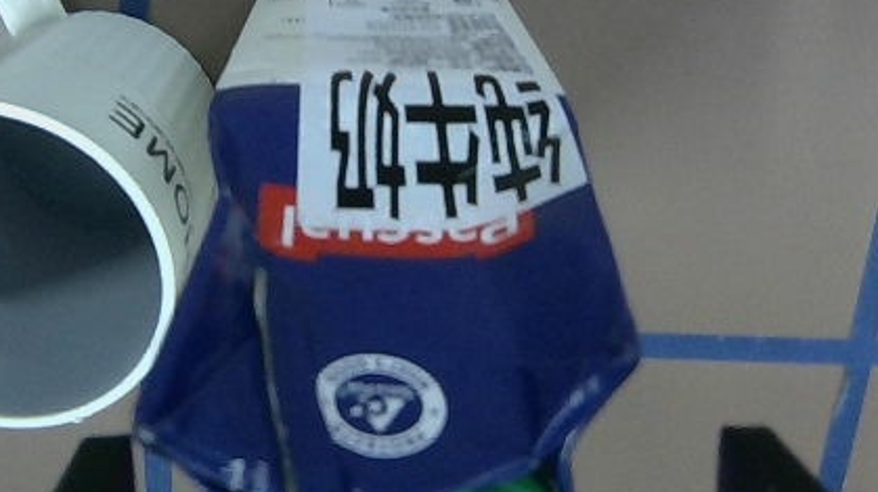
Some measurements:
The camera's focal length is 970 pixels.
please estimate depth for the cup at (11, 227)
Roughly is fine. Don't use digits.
Twenty-nine centimetres.
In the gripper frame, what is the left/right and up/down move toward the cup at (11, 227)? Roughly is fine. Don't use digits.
Eleven centimetres to the left, then one centimetre up.
